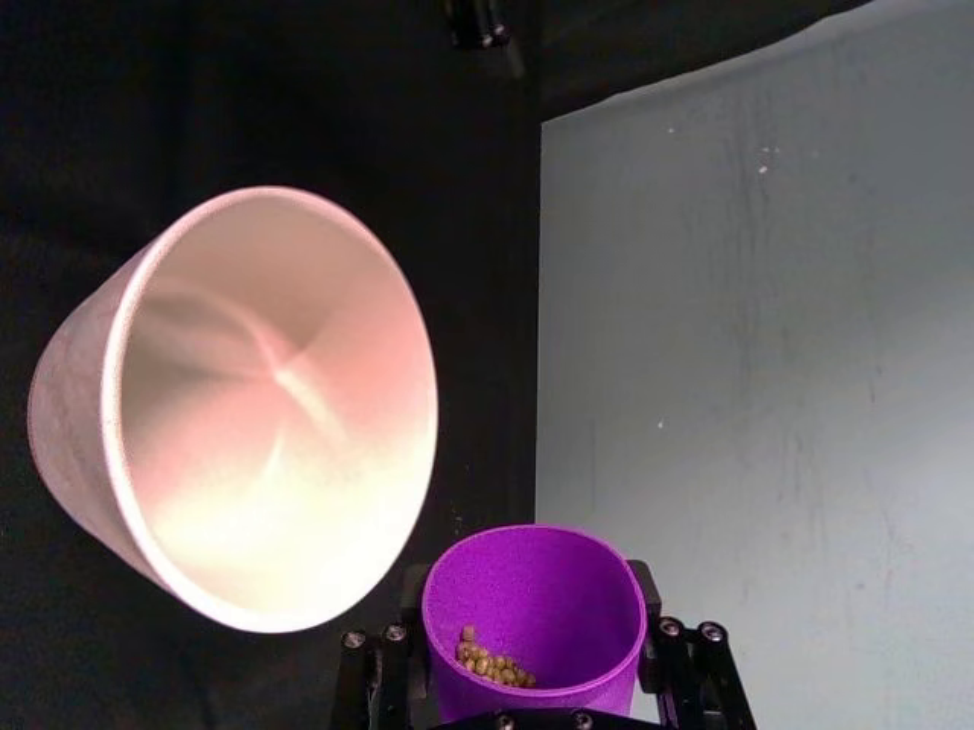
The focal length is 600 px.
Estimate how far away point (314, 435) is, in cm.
25.6
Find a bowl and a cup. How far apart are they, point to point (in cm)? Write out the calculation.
Bowl: at (245, 412), depth ≈ 24.9 cm
Cup: at (533, 601), depth ≈ 16.4 cm
Difference in the image plane ≈ 12.1 cm
Depth difference = 24.9 − 16.4 = 8.5 cm
Distance = √(difference in the image plane² + depth difference²) = √(12.1² + 8.5²) = 14.8 cm
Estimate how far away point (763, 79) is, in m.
0.767
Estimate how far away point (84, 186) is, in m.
0.207
